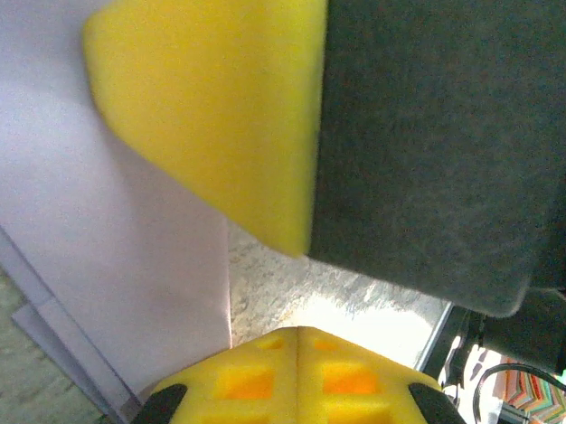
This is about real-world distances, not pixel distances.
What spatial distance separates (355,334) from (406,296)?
0.051m

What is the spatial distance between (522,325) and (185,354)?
0.267 meters

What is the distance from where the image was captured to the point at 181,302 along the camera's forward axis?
7.8 cm

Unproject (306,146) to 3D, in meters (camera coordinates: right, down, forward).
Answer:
(0.002, -0.007, 0.035)

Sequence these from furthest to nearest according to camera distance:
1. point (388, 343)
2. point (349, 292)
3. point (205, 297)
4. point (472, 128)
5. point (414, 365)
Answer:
point (414, 365)
point (388, 343)
point (349, 292)
point (205, 297)
point (472, 128)

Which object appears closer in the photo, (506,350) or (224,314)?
(224,314)

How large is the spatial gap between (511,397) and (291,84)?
788mm

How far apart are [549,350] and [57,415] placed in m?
0.295

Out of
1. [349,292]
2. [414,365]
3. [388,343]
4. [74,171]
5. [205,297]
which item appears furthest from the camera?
[414,365]

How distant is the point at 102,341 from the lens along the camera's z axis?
0.066 m

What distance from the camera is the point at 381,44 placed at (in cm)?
3.1

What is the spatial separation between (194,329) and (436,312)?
0.647 ft

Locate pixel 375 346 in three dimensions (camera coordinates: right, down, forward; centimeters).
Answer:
(4.3, 6.3, 16.3)

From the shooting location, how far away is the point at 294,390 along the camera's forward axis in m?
0.061

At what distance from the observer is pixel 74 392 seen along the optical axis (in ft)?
0.208

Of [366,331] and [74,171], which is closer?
[74,171]

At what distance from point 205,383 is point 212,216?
3.4cm

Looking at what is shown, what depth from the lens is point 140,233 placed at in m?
0.068

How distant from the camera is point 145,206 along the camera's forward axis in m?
0.068

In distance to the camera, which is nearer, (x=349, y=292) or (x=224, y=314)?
(x=224, y=314)

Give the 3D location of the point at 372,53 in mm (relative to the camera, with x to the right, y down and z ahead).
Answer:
(8, -14, 32)

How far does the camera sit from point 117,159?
0.062 m

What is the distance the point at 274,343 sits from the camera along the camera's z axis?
81 millimetres
